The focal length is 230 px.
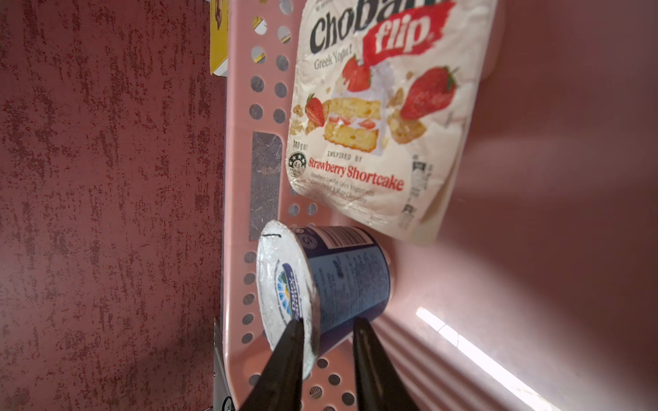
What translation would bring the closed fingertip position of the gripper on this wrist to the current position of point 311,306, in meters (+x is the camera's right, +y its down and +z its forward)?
(-0.006, -0.009, 0.002)

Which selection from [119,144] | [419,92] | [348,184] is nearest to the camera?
[419,92]

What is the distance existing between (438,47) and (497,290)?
9.3 centimetres

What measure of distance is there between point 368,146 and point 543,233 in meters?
0.072

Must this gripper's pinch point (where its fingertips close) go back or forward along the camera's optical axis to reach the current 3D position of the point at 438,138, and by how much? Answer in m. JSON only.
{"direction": "back", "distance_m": 0.024}

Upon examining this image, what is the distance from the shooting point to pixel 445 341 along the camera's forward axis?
117mm

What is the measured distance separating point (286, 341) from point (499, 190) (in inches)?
3.98

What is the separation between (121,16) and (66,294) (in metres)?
0.499

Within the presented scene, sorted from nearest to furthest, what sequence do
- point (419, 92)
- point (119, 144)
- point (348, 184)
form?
point (419, 92) < point (348, 184) < point (119, 144)

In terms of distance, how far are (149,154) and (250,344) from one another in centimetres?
47.4

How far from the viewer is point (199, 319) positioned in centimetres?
61.2

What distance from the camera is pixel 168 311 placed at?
22.14 inches

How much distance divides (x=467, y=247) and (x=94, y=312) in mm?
690

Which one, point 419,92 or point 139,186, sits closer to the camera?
point 419,92

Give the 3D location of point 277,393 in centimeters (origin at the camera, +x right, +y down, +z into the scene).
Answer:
(-1.3, 4.8, 6.2)

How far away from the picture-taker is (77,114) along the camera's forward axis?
405mm

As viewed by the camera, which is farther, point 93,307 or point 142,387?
point 142,387

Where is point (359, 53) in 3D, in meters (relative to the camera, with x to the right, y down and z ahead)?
(0.015, -0.060, 0.100)

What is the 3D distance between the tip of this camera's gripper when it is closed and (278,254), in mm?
47

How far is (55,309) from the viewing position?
443 mm

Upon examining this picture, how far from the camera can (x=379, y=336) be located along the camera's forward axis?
15.2 cm

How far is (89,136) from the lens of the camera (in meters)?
0.420

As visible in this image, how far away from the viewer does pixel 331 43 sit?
4.65 inches

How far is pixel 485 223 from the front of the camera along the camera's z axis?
10.1 centimetres

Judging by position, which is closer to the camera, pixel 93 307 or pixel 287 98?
pixel 287 98

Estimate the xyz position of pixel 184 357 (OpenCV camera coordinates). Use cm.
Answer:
(-37.2, 38.7, 61.0)

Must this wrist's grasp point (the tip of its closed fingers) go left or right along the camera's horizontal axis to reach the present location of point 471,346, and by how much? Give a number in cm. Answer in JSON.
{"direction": "right", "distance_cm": 6.8}
